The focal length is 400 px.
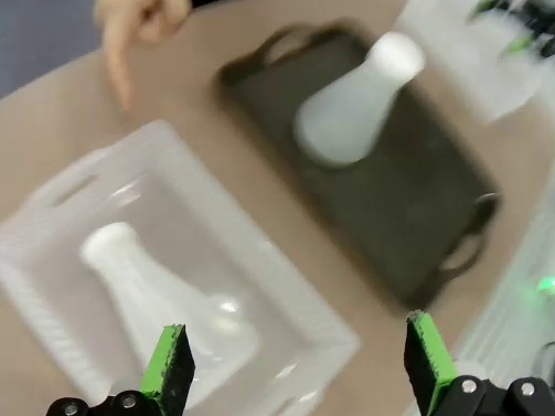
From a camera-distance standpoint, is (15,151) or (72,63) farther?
(72,63)

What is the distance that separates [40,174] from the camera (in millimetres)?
380

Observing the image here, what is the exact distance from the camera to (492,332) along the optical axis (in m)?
0.705

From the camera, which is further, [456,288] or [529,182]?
[529,182]

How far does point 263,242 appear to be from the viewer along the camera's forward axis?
0.364 meters

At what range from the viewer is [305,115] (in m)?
0.489

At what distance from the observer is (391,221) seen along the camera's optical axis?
50.9 cm

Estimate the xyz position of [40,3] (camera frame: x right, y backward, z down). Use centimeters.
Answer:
(-103.4, -137.0, -89.4)

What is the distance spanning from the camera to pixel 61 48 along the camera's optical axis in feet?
4.408

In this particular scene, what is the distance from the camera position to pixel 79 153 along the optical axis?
15.88 inches

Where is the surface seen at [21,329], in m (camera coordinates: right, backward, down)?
(-0.251, -0.324, 0.117)

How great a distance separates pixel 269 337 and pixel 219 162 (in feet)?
0.668

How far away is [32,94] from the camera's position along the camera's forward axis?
0.403m

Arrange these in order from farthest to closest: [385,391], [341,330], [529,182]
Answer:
1. [529,182]
2. [385,391]
3. [341,330]

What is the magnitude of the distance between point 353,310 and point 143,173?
0.929 ft

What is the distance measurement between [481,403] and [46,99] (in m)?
0.492

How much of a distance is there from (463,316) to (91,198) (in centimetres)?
49.2

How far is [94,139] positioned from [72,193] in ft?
0.365

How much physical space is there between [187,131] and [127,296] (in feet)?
0.708

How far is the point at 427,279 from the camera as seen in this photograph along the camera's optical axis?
49.6 cm

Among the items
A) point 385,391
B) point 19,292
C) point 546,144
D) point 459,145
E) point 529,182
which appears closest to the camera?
point 19,292

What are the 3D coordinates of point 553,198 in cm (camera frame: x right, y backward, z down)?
(127.1, -154.2, -5.2)

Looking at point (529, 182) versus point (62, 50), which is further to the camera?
point (62, 50)
